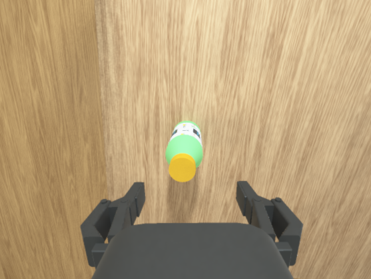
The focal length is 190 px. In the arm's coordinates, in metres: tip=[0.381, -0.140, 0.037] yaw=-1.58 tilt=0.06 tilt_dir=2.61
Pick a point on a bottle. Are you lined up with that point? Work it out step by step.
Bottle: at (184, 150)
Spot straight below the gripper: (191, 170)
Gap right in the picture ≈ -0.008 m
Gap up in the picture ≈ 0.015 m
Picture right, in the arm's axes = (cos(yaw), sin(yaw)) = (cos(-1.58), sin(-1.58)) = (-0.009, -1.000)
Picture up, in the arm's axes = (-sin(yaw), cos(yaw)) = (1.000, -0.009)
Move = gap right * picture right + gap up * picture up = -0.008 * (-0.009, -1.000) + 0.015 * (1.000, -0.009) = (0.015, 0.008) m
Target = tip + move = (0.381, -0.140) + (0.015, 0.008) = (0.396, -0.132) m
Length of the move = sqrt(0.015^2 + 0.008^2) = 0.017 m
Lined up (within 0.02 m)? 0.017 < 0.02, so yes
